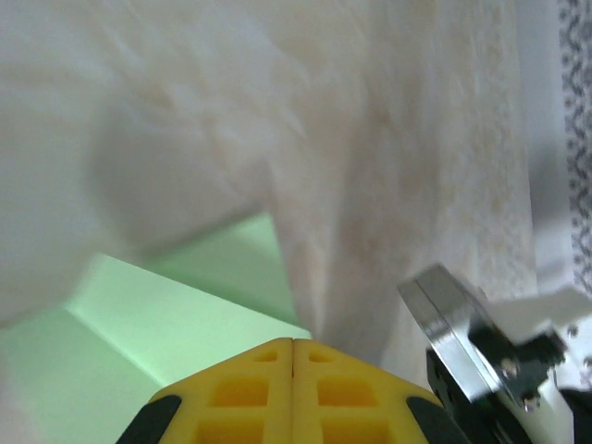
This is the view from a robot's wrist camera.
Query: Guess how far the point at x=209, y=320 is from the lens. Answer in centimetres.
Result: Roughly 13.9 centimetres.
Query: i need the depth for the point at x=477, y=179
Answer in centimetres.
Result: Roughly 35.8 centimetres.
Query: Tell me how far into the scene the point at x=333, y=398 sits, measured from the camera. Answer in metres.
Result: Roughly 0.073 metres.
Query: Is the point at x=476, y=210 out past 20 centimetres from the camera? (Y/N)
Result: Y.
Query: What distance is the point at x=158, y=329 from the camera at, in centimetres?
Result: Roughly 12.5 centimetres.
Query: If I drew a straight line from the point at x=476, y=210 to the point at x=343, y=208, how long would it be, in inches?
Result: Roughly 8.6 inches.
